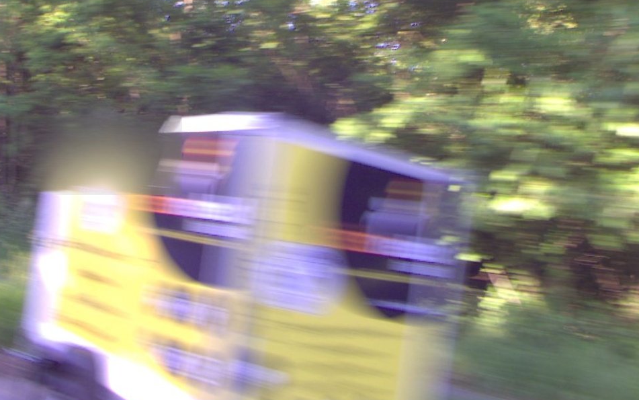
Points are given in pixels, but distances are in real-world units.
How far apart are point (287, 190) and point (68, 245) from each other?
6.36 ft

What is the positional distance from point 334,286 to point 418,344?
0.73m

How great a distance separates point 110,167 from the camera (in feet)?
12.9

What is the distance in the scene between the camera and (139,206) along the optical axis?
11.7 feet

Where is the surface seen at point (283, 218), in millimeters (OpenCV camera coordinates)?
(-169, 80, 3038)

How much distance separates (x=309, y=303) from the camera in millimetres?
3156

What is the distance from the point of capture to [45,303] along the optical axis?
4375 mm

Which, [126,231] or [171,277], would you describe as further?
[126,231]

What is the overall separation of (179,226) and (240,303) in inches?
24.4

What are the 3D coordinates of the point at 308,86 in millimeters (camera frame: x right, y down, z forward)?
(-241, -2158, 13286)

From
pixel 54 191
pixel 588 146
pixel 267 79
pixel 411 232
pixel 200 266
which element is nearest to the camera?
pixel 200 266

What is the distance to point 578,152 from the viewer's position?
8497mm

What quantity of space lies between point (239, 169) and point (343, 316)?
36.3 inches

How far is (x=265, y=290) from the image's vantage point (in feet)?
9.80

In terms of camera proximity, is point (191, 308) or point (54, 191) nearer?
point (191, 308)

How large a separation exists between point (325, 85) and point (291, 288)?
1054 cm

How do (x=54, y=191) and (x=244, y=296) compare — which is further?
(x=54, y=191)

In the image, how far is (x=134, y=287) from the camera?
3.51m

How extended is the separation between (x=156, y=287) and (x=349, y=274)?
0.99m

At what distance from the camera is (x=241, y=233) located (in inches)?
110

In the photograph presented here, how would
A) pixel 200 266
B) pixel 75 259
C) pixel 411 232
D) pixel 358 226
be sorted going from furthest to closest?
pixel 75 259
pixel 411 232
pixel 358 226
pixel 200 266

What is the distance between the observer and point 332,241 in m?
3.24

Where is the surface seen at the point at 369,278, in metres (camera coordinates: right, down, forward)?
(0.25, 0.39, 3.42)
